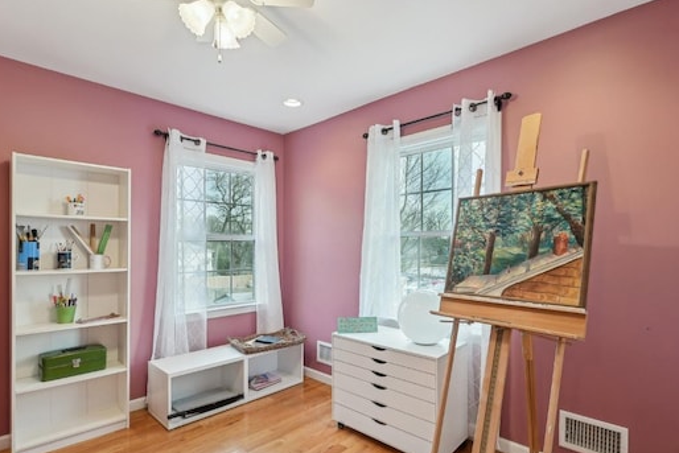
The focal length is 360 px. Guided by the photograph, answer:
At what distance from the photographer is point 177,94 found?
294 centimetres

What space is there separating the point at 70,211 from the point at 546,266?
9.53 ft

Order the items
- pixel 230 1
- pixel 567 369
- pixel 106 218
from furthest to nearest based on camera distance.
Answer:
pixel 106 218 → pixel 567 369 → pixel 230 1

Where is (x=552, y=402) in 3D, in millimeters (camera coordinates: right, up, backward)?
(808, -665, -1316)

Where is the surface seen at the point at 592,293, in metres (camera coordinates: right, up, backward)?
(1.38, -0.37, -1.90)

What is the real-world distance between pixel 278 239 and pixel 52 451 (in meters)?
2.30

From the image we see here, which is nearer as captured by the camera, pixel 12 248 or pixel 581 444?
pixel 581 444

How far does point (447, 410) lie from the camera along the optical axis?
207cm

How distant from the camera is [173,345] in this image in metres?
2.96

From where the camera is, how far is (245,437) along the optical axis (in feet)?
8.01

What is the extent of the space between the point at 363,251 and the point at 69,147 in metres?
2.24

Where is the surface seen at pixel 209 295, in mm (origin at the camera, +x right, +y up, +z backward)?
(-1188, -635, -3353)

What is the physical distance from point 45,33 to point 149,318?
2010mm

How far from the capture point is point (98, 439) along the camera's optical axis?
96.0 inches

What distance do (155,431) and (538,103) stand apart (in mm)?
3318

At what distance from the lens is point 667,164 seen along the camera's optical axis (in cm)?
171

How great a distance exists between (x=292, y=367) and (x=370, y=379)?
4.35 feet

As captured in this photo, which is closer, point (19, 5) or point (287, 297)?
point (19, 5)

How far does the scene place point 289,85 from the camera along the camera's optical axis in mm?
2746

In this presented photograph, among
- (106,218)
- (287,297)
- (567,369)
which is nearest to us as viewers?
(567,369)

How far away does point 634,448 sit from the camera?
1.72 m

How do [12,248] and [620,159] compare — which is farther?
[12,248]

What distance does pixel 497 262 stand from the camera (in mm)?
1682
